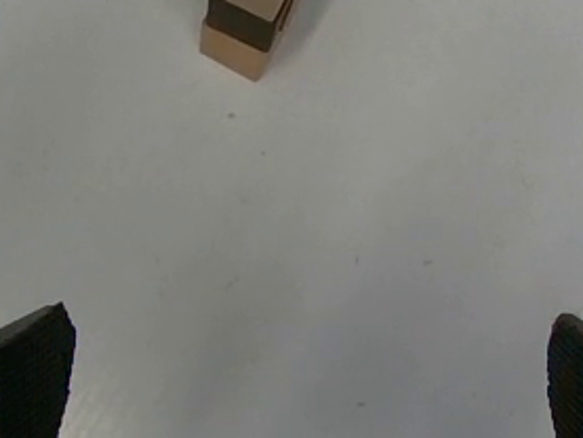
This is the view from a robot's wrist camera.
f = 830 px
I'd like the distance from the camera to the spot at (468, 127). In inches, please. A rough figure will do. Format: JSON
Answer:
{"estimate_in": 16}
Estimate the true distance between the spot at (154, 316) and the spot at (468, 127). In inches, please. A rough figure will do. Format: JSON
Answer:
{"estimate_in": 7}
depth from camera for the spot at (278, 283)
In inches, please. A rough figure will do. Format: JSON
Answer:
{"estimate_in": 14}
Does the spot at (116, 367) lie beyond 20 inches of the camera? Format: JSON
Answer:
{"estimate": false}
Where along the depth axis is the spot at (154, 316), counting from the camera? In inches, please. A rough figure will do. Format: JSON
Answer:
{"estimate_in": 14}
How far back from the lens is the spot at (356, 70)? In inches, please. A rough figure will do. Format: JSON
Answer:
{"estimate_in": 16}
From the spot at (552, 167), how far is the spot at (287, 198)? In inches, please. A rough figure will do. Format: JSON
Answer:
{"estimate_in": 5}
